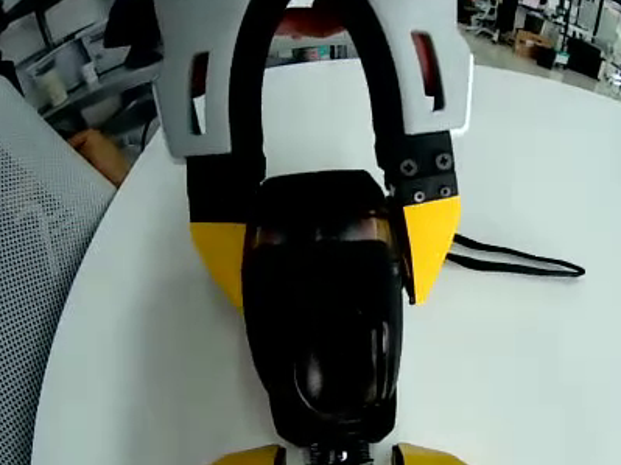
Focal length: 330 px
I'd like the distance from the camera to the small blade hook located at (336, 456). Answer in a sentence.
Seen from the camera, the small blade hook located at (336, 456) lies at a depth of 9.5 cm.

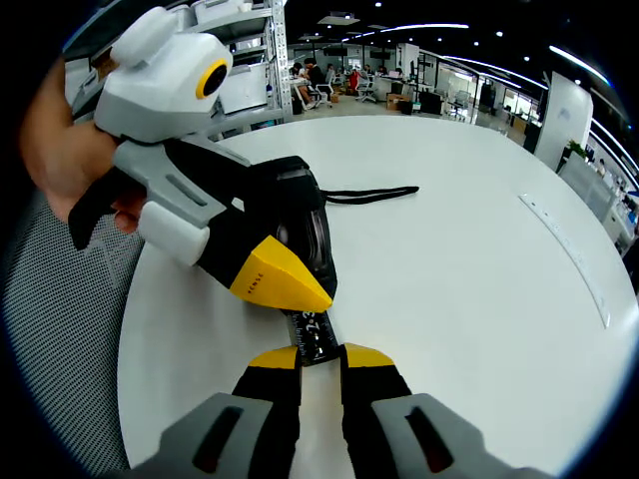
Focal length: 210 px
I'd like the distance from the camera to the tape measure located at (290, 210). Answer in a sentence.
Seen from the camera, the tape measure located at (290, 210) lies at a depth of 10.7 cm.

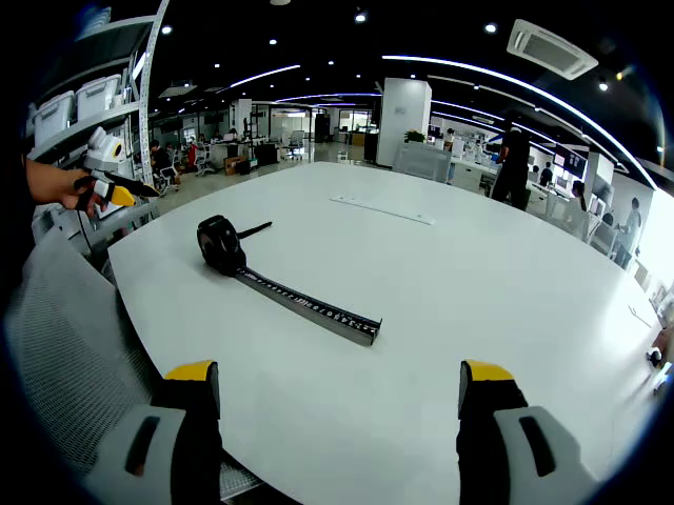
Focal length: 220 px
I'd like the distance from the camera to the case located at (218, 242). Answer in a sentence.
Seen from the camera, the case located at (218, 242) lies at a depth of 29.7 cm.

